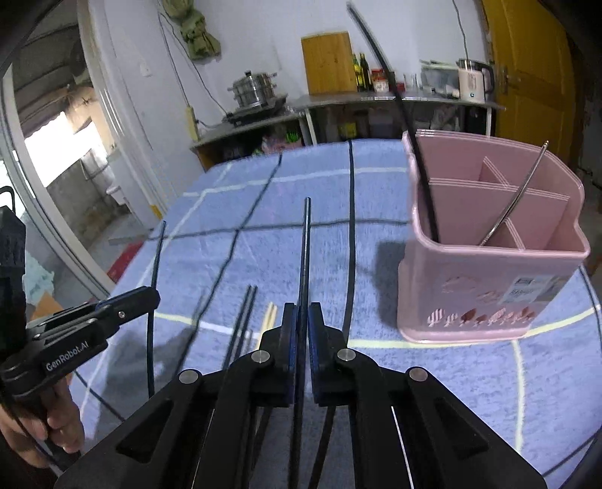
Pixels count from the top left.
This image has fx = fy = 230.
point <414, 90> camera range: 102.6 centimetres
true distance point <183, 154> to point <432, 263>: 145.7 centimetres
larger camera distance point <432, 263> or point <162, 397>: point <432, 263>
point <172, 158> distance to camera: 111.5 centimetres
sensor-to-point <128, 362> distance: 21.4 centimetres
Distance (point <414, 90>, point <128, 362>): 167.7 centimetres
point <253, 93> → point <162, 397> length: 143.3 centimetres
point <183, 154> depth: 118.7 centimetres
